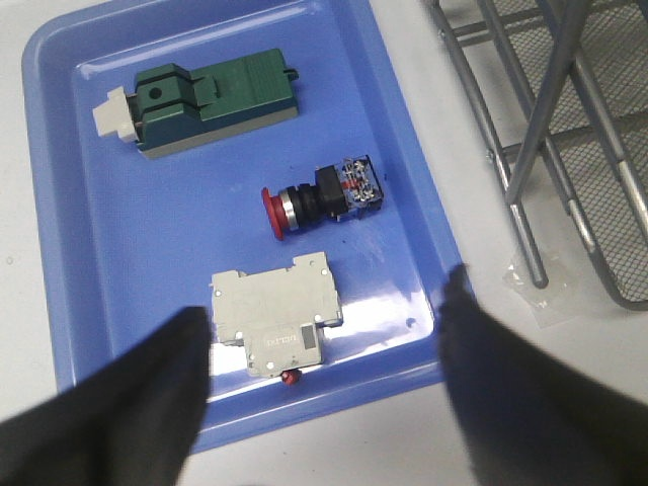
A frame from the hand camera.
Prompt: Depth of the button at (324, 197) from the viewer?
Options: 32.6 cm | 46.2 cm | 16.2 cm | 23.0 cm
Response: 32.6 cm

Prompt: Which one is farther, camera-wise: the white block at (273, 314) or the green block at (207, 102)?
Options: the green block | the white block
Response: the green block

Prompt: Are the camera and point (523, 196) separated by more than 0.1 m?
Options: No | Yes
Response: Yes

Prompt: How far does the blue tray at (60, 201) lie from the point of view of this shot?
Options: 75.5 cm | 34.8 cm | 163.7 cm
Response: 34.8 cm

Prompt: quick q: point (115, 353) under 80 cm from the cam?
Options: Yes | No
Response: Yes

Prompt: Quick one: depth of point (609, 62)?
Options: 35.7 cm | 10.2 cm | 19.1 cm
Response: 35.7 cm

